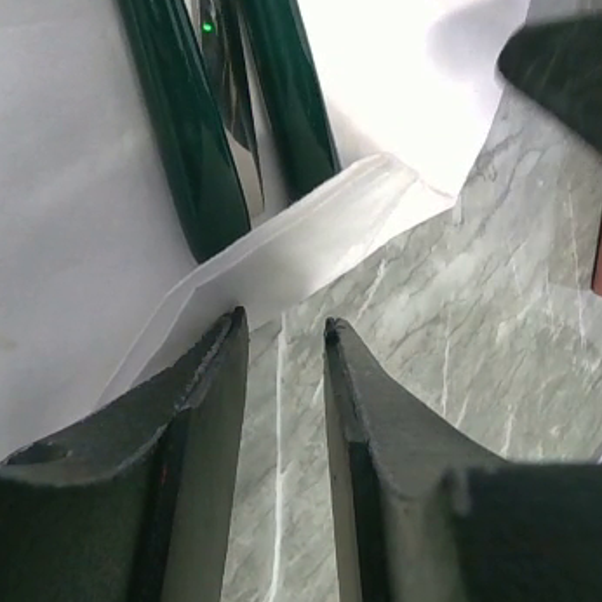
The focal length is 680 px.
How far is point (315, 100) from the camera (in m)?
0.152
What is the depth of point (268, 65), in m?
0.144
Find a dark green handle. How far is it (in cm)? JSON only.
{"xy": [180, 98], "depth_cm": 13.0}
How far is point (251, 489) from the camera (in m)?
0.183
